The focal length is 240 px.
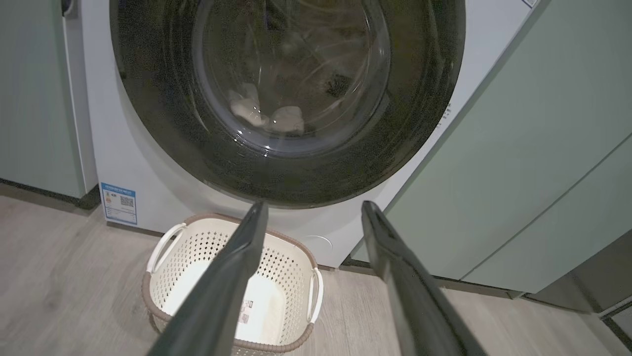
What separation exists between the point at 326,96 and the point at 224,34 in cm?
19.0

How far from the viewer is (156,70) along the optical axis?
1.116 ft

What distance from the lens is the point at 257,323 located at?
1.715 ft

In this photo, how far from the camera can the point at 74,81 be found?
373 mm

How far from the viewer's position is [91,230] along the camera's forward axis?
0.573 metres

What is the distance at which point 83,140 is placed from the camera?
17.38 inches

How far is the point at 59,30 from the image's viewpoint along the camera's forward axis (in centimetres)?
32.6

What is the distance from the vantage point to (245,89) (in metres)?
0.433

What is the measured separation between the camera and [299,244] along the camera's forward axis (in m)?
0.547

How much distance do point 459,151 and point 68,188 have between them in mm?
819

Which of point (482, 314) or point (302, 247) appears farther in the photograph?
point (482, 314)

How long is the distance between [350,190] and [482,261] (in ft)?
1.929

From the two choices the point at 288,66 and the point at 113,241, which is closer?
the point at 288,66

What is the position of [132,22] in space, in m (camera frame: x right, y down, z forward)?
(-0.226, -0.189, 0.289)

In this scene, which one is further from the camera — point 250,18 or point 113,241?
point 113,241

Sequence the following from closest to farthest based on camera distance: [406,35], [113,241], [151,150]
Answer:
[406,35] < [151,150] < [113,241]

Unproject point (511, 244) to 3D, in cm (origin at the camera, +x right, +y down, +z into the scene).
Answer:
(58.4, 20.9, 69.0)

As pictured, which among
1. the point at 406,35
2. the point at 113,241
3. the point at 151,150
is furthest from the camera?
the point at 113,241

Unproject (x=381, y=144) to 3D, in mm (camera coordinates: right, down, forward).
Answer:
(118, -49, 418)

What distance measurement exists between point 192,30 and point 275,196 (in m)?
0.297

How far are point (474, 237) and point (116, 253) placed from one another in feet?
2.993

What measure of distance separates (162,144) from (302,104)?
24.9cm

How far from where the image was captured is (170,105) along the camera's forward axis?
0.372m
